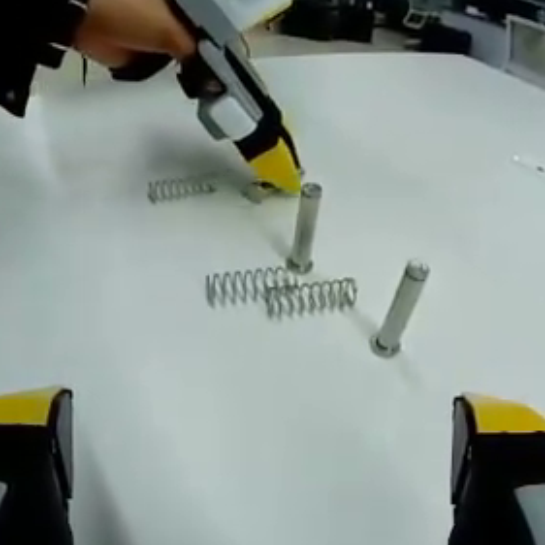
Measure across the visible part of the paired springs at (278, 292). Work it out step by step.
True size ≈ 9.0 cm
Edge pixels: (206, 292), (355, 292)
Apparent size = 355 − 206 = 149 px
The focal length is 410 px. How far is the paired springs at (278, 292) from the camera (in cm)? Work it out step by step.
Depth = focal length × true size ÷ apparent size = 410 × 9.0 ÷ 149 = 24.8 cm
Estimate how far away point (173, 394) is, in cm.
18.0
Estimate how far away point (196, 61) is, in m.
0.250
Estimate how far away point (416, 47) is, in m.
4.114
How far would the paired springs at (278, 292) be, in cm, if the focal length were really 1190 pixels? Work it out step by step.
Depth = focal length × true size ÷ apparent size = 1190 × 9.0 ÷ 149 = 71.9 cm
